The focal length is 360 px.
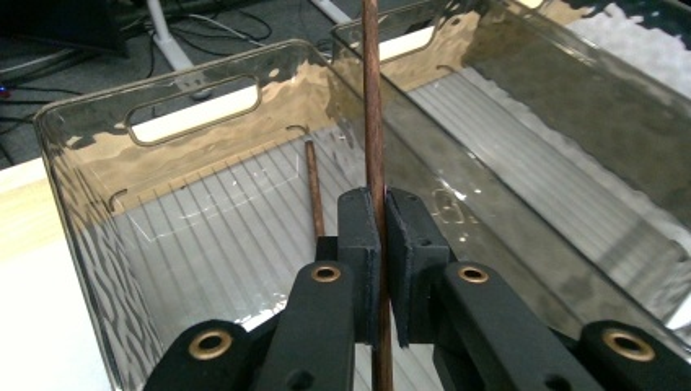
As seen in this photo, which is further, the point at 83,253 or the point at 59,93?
the point at 59,93

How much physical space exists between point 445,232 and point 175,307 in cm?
15.6

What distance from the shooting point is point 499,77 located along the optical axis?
0.328m

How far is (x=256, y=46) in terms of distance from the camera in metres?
1.443

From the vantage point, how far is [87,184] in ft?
0.655

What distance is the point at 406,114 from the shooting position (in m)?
0.213

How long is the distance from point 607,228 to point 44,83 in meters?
1.598

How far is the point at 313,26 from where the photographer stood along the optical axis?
5.104 feet

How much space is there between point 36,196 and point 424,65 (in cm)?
31.7

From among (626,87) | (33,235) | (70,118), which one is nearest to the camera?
(70,118)

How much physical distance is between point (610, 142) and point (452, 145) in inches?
6.70

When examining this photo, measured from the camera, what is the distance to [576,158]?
0.975 ft

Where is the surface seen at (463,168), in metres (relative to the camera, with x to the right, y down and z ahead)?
(0.065, -0.015, 0.194)

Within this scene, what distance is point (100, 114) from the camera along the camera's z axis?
18.9cm

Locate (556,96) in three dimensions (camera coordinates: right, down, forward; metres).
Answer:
(0.174, -0.081, 0.289)

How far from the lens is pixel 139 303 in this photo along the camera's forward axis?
18.6cm

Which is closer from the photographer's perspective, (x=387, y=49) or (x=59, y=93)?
(x=387, y=49)
